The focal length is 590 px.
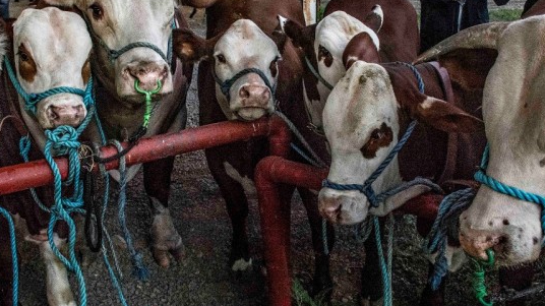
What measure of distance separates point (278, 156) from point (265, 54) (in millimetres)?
881

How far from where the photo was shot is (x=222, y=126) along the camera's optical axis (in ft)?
9.51

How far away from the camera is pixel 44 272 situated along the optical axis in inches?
155

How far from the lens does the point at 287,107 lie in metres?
3.93

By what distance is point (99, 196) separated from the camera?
476cm

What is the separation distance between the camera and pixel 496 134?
6.27ft

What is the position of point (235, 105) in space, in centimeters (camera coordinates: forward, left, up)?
(313, 20, 25)

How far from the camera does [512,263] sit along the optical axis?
178cm

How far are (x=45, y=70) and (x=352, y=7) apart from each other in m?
2.95

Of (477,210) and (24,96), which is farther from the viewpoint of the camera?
(24,96)

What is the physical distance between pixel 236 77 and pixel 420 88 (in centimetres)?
115

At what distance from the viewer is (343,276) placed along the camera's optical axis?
3.83 metres

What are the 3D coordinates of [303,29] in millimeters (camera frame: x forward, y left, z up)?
(3821, -201, 799)

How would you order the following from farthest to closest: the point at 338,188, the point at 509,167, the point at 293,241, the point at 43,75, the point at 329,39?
the point at 293,241, the point at 329,39, the point at 43,75, the point at 338,188, the point at 509,167

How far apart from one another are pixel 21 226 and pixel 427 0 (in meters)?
3.57

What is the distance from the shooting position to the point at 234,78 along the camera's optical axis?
343 centimetres

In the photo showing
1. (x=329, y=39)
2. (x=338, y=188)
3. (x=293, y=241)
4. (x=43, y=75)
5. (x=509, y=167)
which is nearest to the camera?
(x=509, y=167)

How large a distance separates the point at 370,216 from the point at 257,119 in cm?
79

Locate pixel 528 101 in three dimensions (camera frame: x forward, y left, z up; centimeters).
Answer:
(184, -79, 16)

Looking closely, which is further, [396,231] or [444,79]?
[396,231]

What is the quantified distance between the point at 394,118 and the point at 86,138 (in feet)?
6.68

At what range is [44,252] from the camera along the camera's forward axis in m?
3.60

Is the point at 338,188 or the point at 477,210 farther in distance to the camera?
the point at 338,188
